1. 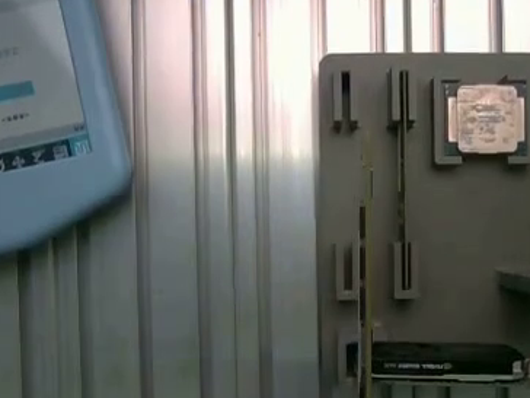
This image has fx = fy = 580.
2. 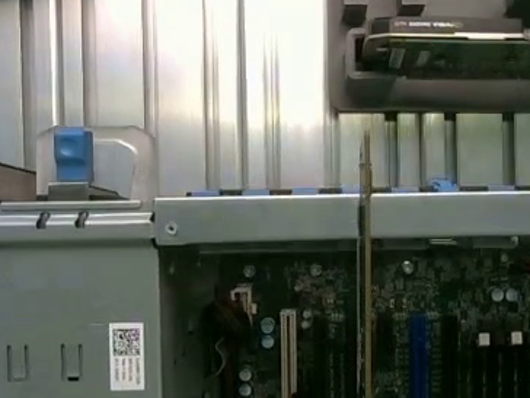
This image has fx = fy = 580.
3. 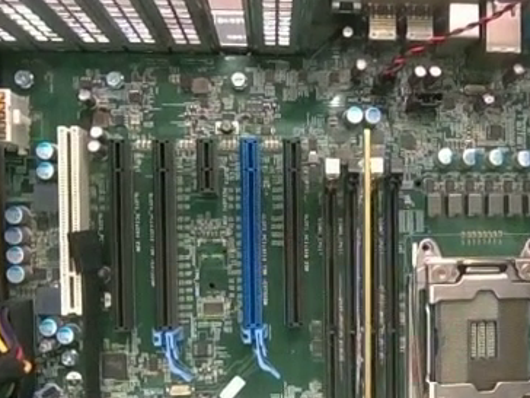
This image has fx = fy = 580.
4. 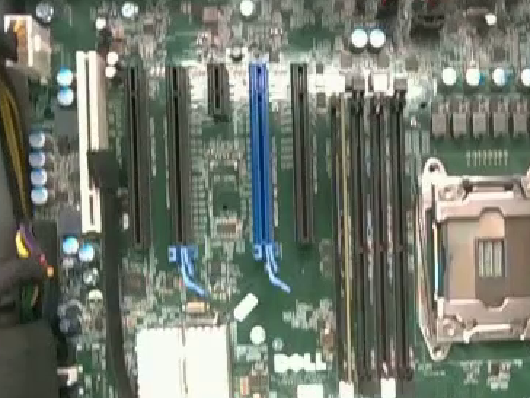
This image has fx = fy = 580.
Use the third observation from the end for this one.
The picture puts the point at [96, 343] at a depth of 9 inches.
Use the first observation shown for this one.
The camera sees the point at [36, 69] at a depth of 15 inches.
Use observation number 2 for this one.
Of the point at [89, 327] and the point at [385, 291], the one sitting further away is the point at [385, 291].
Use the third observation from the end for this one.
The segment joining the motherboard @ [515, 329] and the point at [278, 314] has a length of 6 inches.
